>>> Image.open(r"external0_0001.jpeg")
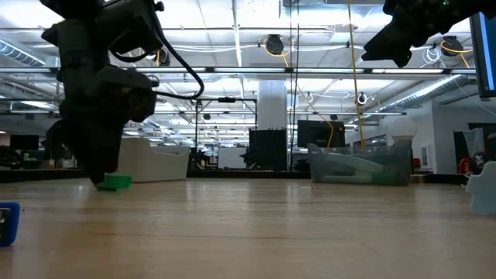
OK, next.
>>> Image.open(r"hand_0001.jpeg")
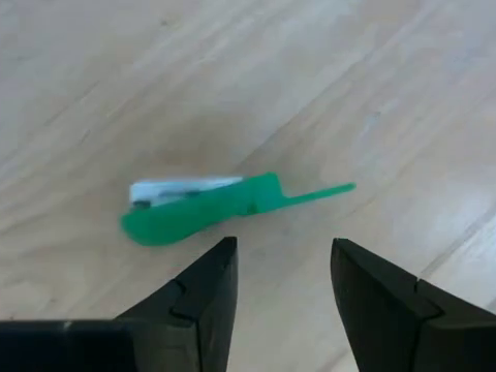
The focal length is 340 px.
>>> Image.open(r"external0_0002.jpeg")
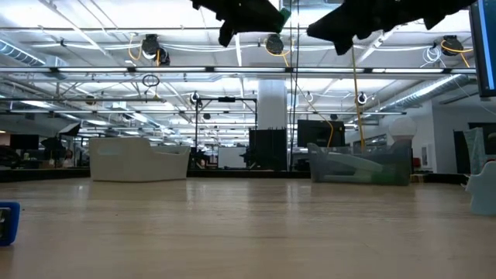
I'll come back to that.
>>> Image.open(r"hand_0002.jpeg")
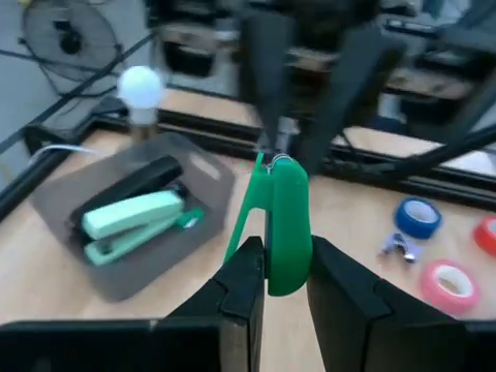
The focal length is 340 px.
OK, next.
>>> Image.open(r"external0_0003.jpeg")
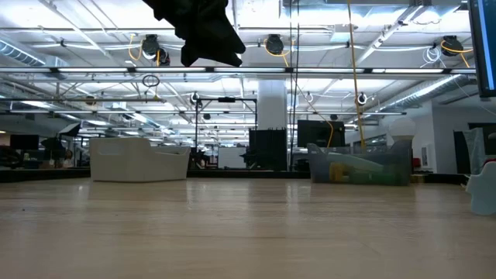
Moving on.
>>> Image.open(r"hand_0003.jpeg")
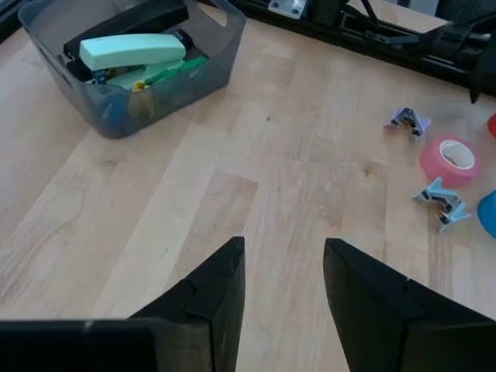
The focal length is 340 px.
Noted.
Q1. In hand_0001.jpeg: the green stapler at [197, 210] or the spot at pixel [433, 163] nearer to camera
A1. The green stapler at [197, 210]

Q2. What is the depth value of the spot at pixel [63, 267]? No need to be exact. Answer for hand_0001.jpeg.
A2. 0.11 meters

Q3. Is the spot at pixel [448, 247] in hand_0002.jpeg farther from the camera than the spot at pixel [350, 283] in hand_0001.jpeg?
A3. Yes

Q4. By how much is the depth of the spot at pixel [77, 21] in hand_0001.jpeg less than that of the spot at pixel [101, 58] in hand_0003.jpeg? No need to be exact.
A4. 0.24 meters

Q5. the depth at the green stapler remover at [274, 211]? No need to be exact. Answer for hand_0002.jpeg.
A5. 0.09 meters

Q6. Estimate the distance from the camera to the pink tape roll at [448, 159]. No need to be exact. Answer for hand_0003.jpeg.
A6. 0.39 meters

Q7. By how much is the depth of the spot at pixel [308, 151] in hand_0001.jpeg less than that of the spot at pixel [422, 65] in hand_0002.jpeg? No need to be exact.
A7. 0.06 meters

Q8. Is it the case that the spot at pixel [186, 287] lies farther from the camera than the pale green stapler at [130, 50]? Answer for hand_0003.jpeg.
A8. No

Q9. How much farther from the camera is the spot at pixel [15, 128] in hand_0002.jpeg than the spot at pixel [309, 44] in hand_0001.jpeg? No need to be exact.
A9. 1.83 meters

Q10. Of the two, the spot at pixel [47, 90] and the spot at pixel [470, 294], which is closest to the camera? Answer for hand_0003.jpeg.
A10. The spot at pixel [470, 294]

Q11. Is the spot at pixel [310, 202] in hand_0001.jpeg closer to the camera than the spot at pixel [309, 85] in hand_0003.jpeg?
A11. Yes

